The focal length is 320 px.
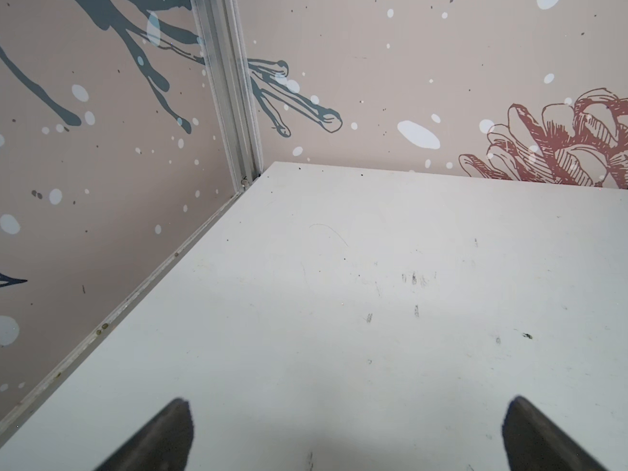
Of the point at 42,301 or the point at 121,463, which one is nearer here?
the point at 121,463

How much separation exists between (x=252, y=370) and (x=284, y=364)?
0.074 feet

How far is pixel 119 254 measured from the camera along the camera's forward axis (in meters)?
0.36

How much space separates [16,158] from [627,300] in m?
0.50

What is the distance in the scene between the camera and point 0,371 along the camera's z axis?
0.922 ft

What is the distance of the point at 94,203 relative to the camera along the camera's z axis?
1.098ft

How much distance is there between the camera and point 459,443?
18.4 centimetres

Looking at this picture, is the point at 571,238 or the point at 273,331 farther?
the point at 571,238

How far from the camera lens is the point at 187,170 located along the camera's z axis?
1.464 feet

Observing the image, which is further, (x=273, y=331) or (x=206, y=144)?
(x=206, y=144)

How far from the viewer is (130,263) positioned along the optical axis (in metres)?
0.38

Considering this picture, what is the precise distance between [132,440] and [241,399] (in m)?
0.15

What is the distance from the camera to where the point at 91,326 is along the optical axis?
1.138 ft

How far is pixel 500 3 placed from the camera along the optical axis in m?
0.35

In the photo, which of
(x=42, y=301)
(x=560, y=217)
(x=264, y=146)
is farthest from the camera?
(x=264, y=146)

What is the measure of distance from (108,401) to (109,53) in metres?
0.29

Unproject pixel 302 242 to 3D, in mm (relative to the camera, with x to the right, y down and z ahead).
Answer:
(-11, 6, 349)

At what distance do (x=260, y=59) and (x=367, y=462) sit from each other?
0.47m

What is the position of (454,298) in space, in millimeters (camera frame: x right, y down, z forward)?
(123, 50, 270)

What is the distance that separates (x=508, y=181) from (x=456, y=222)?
5.32 inches

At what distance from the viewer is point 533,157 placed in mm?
412

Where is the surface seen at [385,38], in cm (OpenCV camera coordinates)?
(9.3, -23.8, 40.3)

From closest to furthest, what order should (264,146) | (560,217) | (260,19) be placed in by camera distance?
(560,217)
(260,19)
(264,146)
